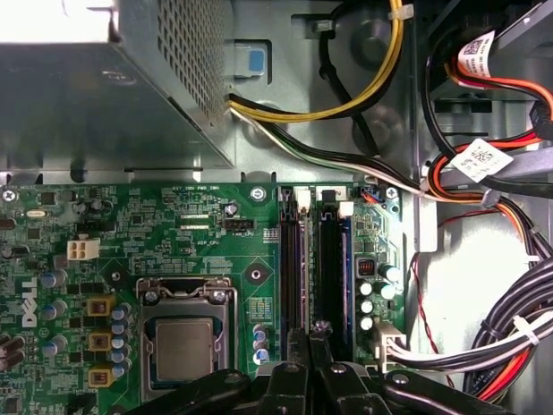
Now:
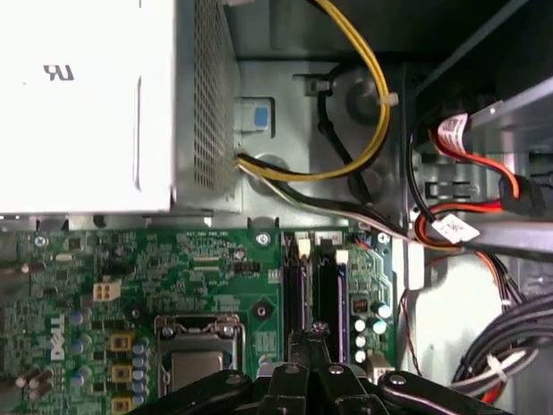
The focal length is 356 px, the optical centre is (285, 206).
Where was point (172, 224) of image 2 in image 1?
[157, 179]
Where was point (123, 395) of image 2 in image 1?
[101, 366]
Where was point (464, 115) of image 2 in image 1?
[491, 34]
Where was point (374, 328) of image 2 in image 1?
[382, 293]
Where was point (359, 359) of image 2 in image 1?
[365, 327]
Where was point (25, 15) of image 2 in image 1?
out of view
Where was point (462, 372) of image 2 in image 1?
[483, 336]
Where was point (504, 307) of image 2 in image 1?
[531, 263]
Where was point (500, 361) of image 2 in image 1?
[529, 322]
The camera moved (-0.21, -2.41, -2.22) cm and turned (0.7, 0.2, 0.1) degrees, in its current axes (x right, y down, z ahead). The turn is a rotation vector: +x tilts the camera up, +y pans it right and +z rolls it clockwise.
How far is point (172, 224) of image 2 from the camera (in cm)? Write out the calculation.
Same point in image 1: (157, 179)
Lens distortion: small
Without the rotation = (157, 179) rotated by (-0.7, -0.2, -0.1) degrees = (156, 184)
Disparity in y = 184 - 224 = -40 px
Pixels from centre = 184 - 206 = -22 px
Depth = (focal length * move down - pixels from centre * move ahead) / disparity = (356 * (-2.41) - (-22) * (-2.22)) / (-40) = (-857.96 - 48.84) / (-40) = -906.8 / (-40) = 22.7 cm
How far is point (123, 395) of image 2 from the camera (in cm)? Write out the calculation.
Same point in image 1: (101, 366)
Lens distortion: small
Without the rotation = (101, 366) rotated by (-0.7, -0.2, -0.1) degrees = (99, 372)
Disparity in x = 99 - 123 = -24 px
Pixels from centre = 99 - 285 = -186 px
Depth = (focal length * move right - pixels from centre * move ahead) / disparity = (356 * (-0.21) - (-186) * (-2.22)) / (-24) = (-74.76 - 412.92) / (-24) = -487.68 / (-24) = 20.3 cm
